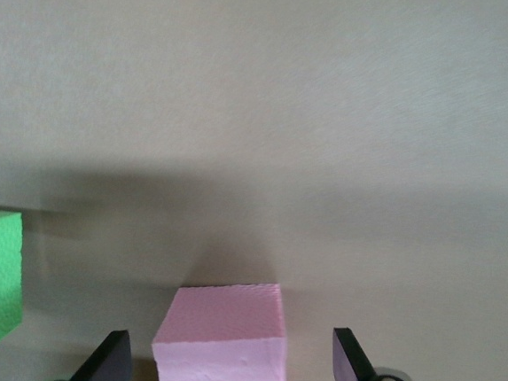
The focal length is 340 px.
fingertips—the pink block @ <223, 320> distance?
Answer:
Estimated at 0.3 inches.
